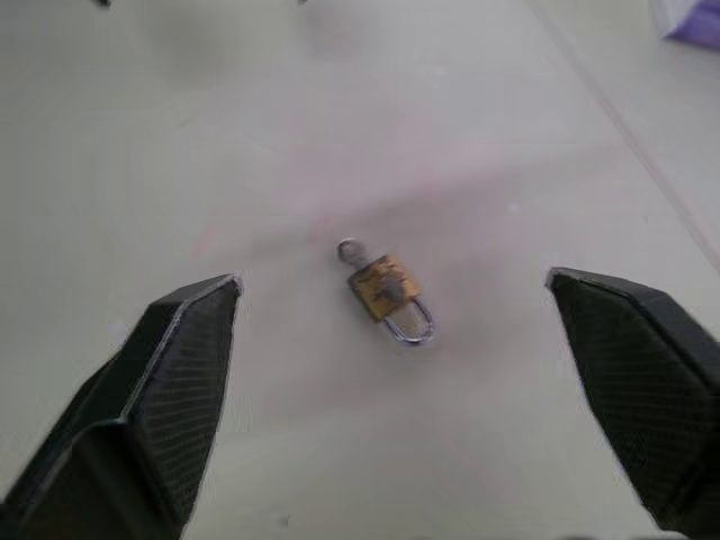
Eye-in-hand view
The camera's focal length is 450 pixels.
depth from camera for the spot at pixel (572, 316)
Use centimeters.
9.4 cm
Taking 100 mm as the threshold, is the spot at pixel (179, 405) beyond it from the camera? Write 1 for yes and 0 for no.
0
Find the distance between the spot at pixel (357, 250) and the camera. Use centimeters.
18.9 cm
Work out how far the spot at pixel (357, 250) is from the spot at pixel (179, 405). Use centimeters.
12.7 cm
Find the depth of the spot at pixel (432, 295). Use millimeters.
179 mm
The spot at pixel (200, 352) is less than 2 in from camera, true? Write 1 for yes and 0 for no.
0
